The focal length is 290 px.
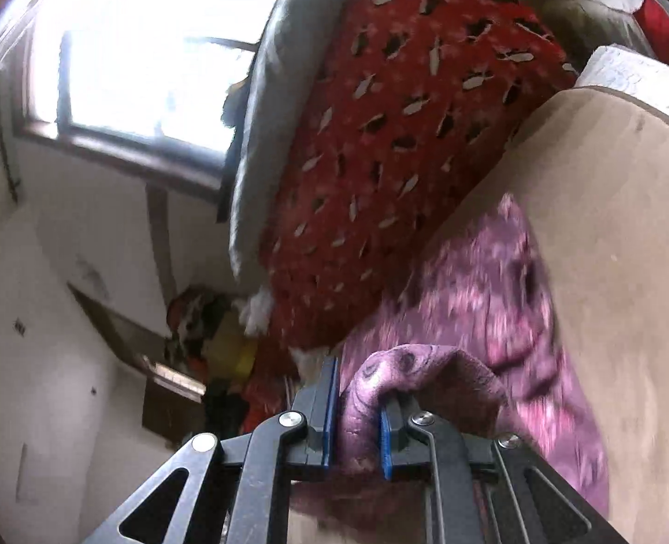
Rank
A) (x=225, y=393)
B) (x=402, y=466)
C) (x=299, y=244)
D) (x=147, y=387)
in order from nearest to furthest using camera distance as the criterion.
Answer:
(x=402, y=466) → (x=299, y=244) → (x=225, y=393) → (x=147, y=387)

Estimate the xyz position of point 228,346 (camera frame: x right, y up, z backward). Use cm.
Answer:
(-44.3, -30.7, -110.7)

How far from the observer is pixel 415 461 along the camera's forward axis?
0.059m

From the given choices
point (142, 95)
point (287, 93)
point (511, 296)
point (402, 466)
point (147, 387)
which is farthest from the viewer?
point (147, 387)

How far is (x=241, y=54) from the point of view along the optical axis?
65.9 centimetres

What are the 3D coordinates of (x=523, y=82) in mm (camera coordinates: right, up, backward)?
(240, 253, -249)

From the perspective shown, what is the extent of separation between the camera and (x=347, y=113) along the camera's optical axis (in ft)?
1.208

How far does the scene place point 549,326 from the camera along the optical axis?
0.148m

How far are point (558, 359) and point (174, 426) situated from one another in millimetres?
3966

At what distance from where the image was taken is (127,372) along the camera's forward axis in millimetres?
2969

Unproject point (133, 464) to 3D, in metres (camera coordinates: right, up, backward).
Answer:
(-2.811, -2.546, -2.488)

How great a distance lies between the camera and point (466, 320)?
246 millimetres

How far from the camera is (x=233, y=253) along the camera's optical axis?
614 mm

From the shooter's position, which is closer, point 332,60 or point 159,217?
point 332,60

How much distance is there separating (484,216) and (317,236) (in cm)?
32.9

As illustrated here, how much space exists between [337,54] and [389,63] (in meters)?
0.072

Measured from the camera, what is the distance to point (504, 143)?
32.1 cm

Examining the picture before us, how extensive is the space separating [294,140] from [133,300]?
1762mm

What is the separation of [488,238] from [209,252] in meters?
1.022

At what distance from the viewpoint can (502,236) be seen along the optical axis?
241 millimetres

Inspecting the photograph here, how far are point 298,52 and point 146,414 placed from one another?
407.9 cm

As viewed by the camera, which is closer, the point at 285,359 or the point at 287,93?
the point at 287,93

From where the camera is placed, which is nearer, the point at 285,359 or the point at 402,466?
the point at 402,466
